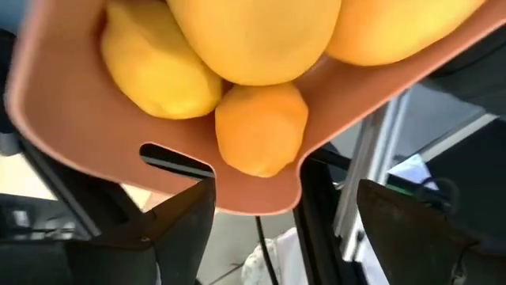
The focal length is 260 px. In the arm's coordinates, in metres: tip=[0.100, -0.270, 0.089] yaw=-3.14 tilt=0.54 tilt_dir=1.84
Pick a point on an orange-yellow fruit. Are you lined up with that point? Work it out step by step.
Orange-yellow fruit: at (261, 113)
Spot straight below the gripper: (265, 135)
Offset right in the picture ≈ -0.001 m
Offset up in the picture ≈ 0.009 m
Picture right, in the arm's axes = (cos(yaw), sin(yaw)) = (cos(-3.14), sin(-3.14)) = (-1.000, -0.002)
Picture up, in the arm's axes = (-sin(yaw), cos(yaw)) = (0.002, -1.000)
Move = offset right × picture right + offset up × picture up = -0.001 × (-1.000, -0.002) + 0.009 × (0.002, -1.000) = (0.001, -0.009) m
Goal = tip + move = (0.100, -0.270) + (0.001, -0.009) = (0.101, -0.279) m
Length of the move = √(0.001² + (-0.009)²) = 0.009 m
Lined up (within 0.02 m)? 0.009 < 0.02, so yes
